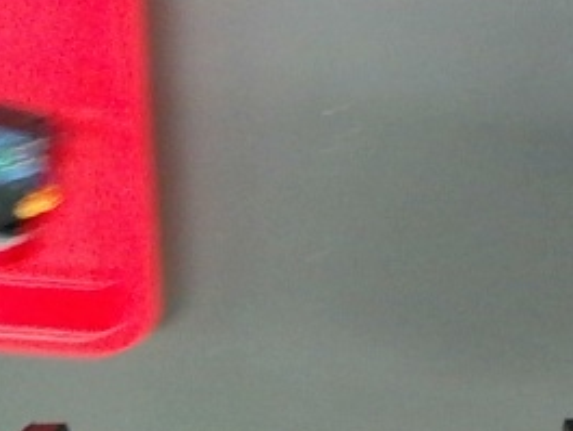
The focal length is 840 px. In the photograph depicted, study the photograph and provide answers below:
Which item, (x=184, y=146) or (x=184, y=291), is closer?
(x=184, y=146)

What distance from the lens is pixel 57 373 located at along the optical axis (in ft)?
1.679

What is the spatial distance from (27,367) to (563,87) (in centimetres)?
34.3

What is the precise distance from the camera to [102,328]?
1.511 ft

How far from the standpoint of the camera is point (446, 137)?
399mm

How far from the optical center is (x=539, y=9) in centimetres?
35.9

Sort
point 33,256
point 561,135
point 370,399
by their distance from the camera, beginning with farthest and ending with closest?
1. point 370,399
2. point 33,256
3. point 561,135

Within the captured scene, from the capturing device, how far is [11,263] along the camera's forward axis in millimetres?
469

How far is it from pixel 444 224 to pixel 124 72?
17.3cm

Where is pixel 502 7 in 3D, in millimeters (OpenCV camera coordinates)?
(96, -92, 360)

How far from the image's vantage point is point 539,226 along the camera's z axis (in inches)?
16.53

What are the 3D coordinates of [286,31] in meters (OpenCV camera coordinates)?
(0.000, -0.084, 0.378)

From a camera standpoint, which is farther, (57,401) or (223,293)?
(57,401)

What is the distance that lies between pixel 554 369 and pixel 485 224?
0.357 ft

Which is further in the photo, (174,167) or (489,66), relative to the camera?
(174,167)

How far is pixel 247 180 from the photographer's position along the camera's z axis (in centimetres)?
42.4

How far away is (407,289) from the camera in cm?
45.1

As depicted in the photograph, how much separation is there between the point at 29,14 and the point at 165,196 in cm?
10.9

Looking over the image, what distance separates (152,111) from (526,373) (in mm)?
254

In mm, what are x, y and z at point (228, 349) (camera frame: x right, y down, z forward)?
(-32, 75, 487)

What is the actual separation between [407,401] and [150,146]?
0.700 ft

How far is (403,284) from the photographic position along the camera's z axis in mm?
449

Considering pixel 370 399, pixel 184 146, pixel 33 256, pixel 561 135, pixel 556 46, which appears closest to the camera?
pixel 556 46
